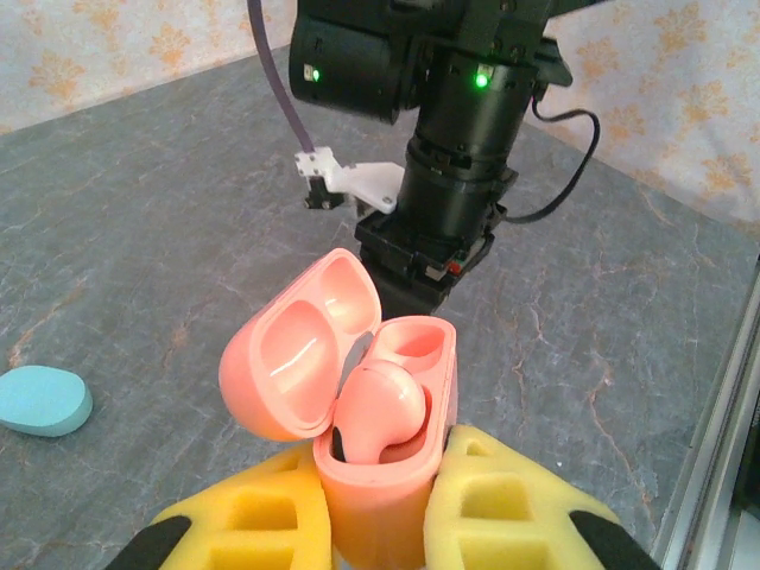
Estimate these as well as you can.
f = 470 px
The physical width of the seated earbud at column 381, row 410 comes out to 1.5 cm.
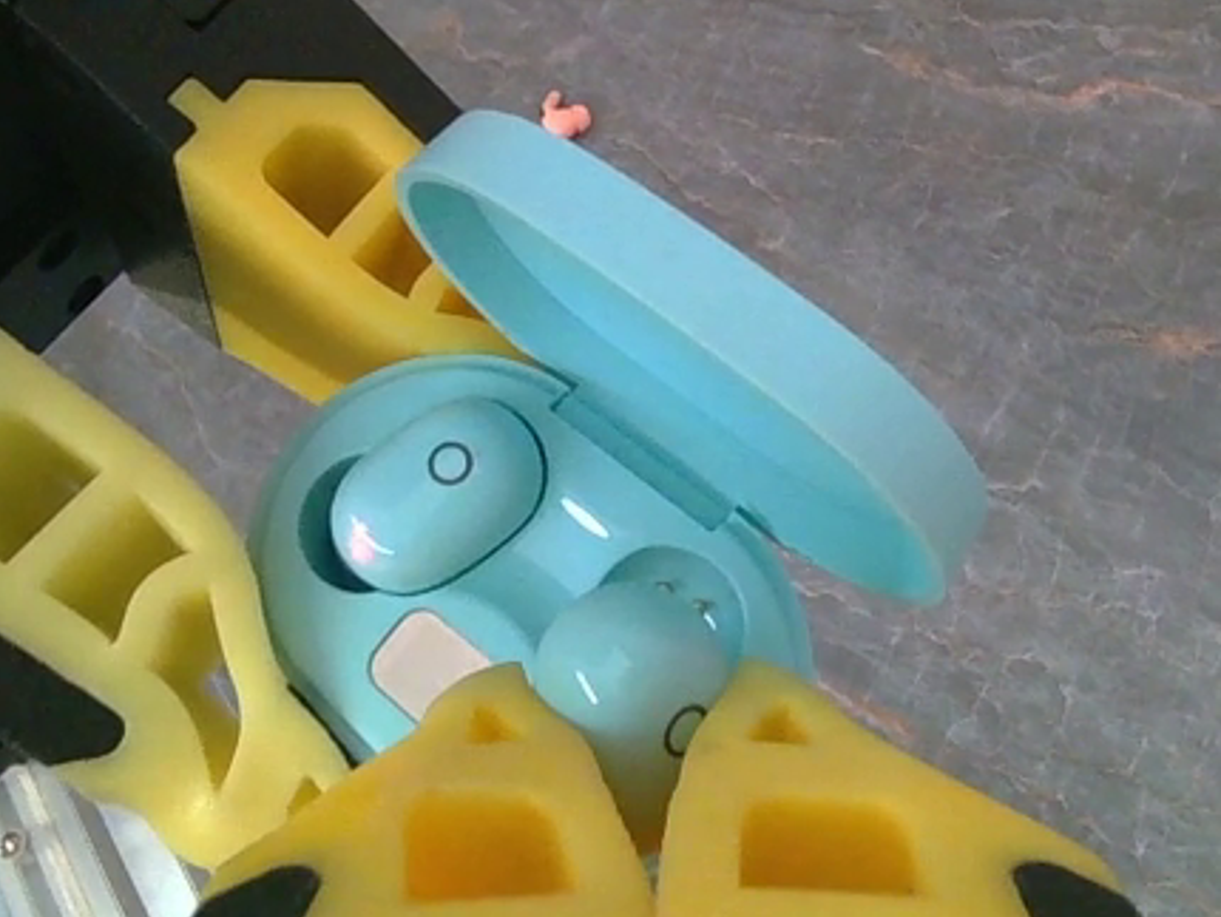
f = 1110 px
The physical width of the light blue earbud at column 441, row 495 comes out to 1.4 cm.
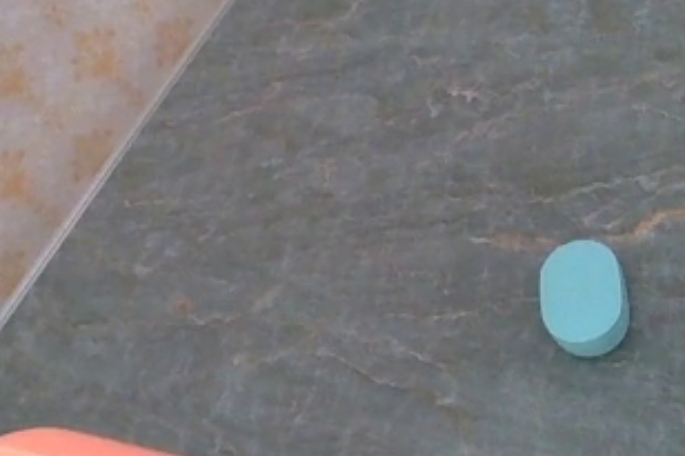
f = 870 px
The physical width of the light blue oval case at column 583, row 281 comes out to 4.1 cm.
